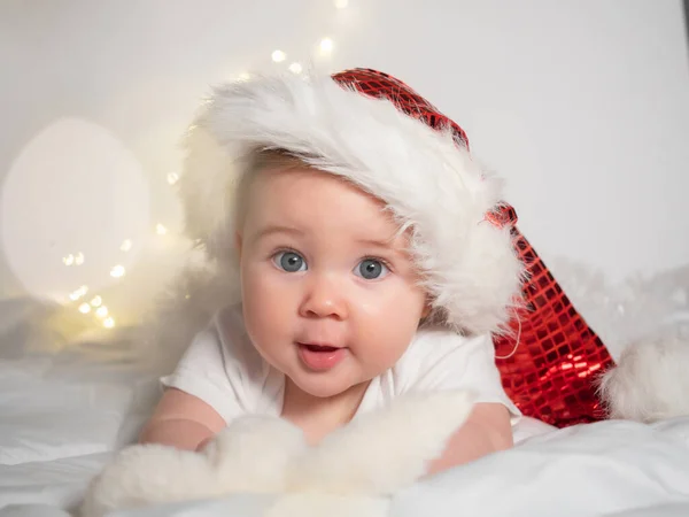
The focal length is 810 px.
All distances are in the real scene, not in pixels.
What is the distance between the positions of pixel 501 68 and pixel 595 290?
70cm

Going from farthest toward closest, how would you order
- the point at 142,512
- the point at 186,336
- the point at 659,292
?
the point at 659,292, the point at 186,336, the point at 142,512

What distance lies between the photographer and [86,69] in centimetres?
233

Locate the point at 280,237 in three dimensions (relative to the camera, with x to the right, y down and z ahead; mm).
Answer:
(-85, -28, 1084)

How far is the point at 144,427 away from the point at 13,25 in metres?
1.57

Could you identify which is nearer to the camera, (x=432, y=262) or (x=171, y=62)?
(x=432, y=262)

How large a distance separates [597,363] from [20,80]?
6.02 feet

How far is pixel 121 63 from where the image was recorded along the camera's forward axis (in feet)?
7.64

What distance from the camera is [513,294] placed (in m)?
1.20

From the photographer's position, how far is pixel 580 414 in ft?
4.52

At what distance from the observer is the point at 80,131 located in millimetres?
2373

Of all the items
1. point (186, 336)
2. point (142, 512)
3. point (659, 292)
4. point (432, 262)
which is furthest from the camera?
point (659, 292)

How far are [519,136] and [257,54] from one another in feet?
2.55

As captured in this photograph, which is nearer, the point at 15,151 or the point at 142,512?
the point at 142,512

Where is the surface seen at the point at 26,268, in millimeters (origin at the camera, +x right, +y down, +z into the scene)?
(-934, 29, 2393)

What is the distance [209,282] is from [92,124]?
3.31 feet

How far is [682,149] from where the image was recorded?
2340 mm

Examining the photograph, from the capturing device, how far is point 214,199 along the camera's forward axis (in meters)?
1.25

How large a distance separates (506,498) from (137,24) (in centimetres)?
190

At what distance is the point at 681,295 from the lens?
2.06 meters

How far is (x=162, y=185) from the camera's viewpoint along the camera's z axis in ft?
7.91

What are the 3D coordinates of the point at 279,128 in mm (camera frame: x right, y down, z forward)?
(-86, -173, 1080)

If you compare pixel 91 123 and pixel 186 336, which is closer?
pixel 186 336
